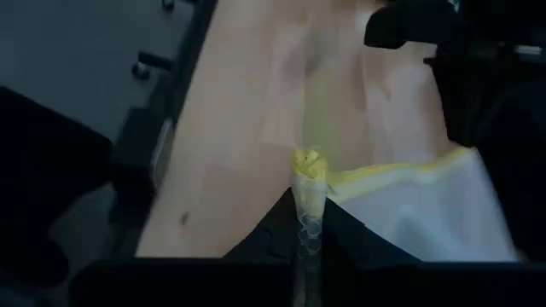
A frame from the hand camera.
### What's the distance to the spot at (101, 134) from the camera position?
about 0.209m

### Which is closer to where the photo was taken from, the spot at (86, 119) or the spot at (285, 100)?
the spot at (86, 119)

### Compute the depth of the spot at (157, 253) in camera coordinates.
about 0.184m

### I want to know how far the spot at (113, 96) is from the camera.
about 0.228m

### Is it the case that the spot at (60, 64) is closer to the camera than the spot at (284, 204)? True or false?
false

